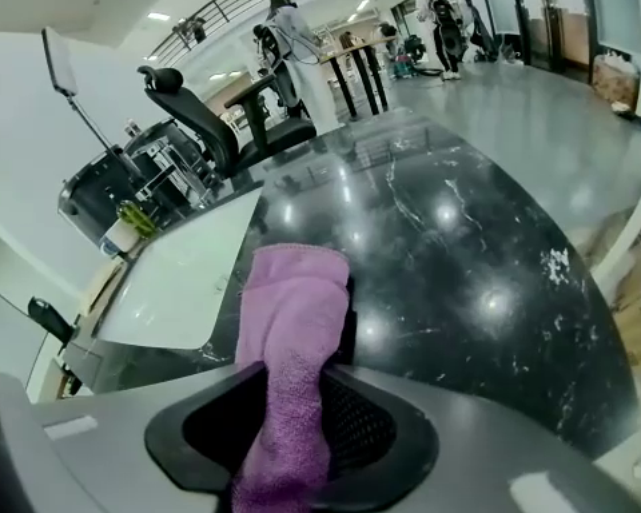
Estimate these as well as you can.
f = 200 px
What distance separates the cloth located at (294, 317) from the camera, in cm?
10.7
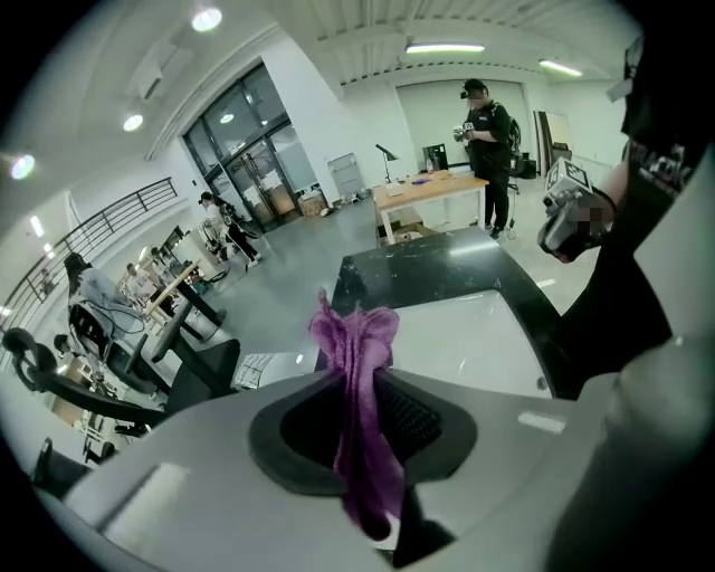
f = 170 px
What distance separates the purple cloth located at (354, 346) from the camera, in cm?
10.5
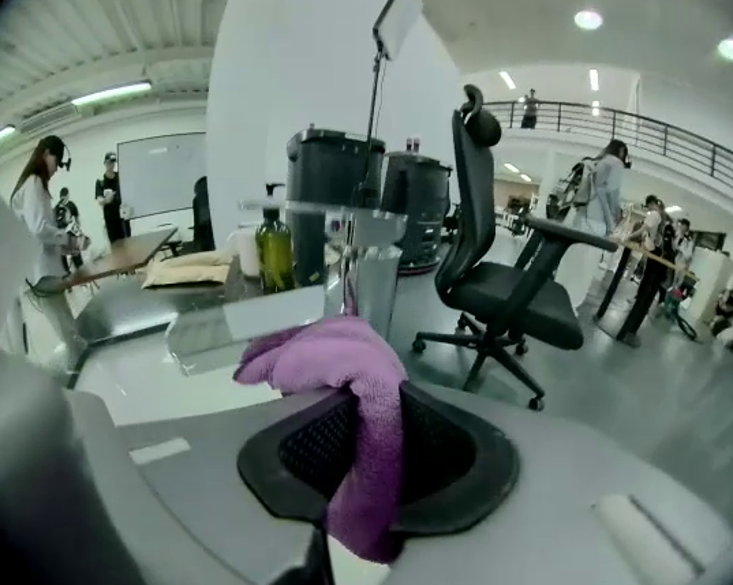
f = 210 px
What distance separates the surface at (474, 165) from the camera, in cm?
55.9
